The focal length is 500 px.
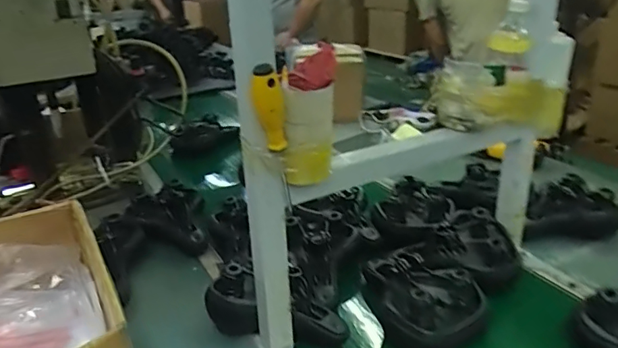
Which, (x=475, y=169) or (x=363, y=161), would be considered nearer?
(x=363, y=161)

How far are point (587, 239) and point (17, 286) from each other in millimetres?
1083

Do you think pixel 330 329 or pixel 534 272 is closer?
pixel 330 329

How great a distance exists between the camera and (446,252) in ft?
3.16

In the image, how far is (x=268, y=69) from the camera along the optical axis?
1.936ft

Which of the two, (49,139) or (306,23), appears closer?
(49,139)

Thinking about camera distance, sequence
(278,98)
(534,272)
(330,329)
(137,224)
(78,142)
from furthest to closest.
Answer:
(78,142), (137,224), (534,272), (330,329), (278,98)

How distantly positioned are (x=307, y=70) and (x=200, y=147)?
3.220 feet

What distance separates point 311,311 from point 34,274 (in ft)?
1.48

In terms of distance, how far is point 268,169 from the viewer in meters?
0.68

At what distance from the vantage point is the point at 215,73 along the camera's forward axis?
7.101 ft

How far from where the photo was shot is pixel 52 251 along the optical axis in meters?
0.81

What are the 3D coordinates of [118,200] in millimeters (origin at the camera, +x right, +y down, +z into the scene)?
(-493, 69, 1302)

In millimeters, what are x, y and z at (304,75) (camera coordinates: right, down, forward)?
(-6, -134, 682)

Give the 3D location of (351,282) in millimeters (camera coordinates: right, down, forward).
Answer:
(86, 221, 1020)

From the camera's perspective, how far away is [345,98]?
164.3cm

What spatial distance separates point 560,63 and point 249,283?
2.162 feet

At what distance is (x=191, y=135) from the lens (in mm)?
1561

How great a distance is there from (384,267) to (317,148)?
38.4cm

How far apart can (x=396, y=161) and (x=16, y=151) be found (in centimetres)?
107.1

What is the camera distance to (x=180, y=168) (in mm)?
1606

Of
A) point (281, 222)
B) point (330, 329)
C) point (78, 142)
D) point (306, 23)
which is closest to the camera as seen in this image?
point (281, 222)

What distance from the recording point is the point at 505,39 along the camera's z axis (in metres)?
0.80
